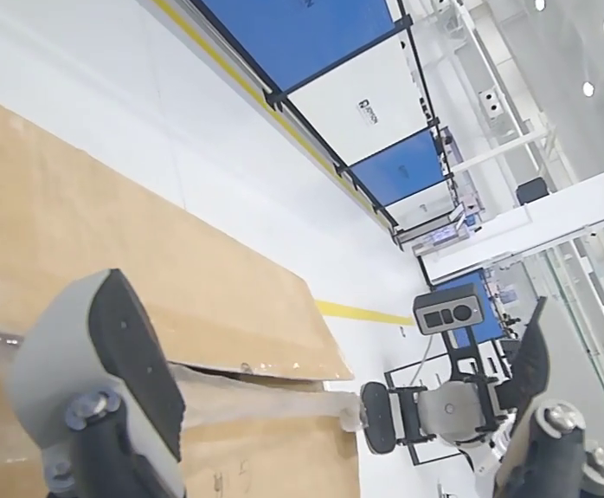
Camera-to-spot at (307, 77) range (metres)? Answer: 3.00 m
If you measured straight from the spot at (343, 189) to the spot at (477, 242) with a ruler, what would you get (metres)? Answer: 2.48 m
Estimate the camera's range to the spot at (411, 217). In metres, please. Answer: 5.36 m
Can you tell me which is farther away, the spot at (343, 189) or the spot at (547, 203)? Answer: The spot at (547, 203)
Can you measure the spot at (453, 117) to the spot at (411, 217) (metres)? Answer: 1.93 m
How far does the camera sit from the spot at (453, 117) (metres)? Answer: 6.15 m
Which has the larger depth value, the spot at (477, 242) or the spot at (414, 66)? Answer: The spot at (477, 242)
